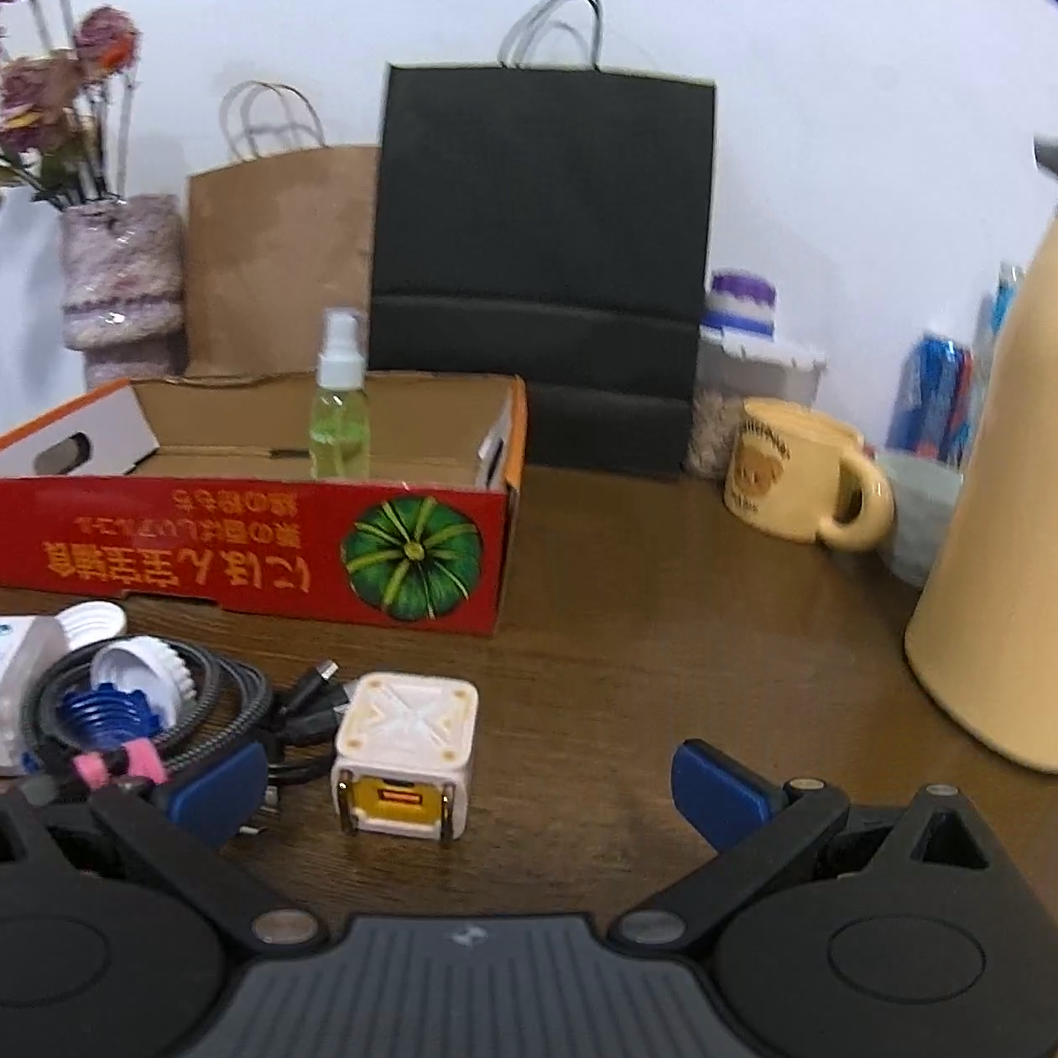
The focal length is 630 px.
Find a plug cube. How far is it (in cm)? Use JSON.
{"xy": [405, 751], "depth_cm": 17.3}
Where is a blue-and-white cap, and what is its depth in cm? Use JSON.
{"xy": [131, 688], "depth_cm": 19.7}
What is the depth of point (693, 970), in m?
0.048
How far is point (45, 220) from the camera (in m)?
0.526
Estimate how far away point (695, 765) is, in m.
0.124
